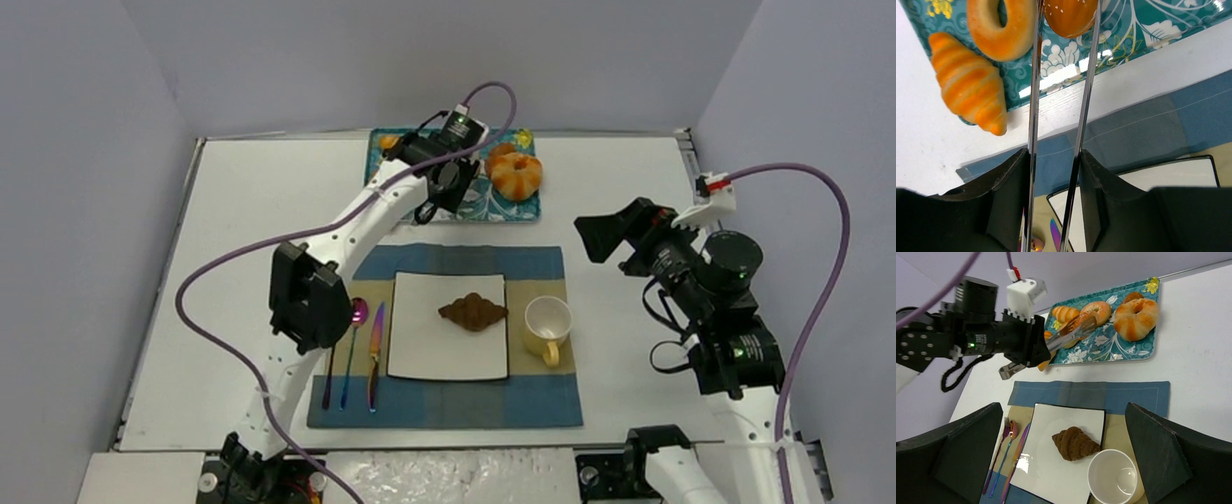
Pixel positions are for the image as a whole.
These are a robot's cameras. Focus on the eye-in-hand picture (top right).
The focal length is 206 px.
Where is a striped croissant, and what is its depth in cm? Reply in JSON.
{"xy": [970, 84], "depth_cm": 23.4}
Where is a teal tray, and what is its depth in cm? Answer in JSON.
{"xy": [1142, 26], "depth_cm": 22.8}
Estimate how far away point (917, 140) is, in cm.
34.3
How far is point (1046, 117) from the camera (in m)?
0.283
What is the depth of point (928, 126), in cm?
33.0
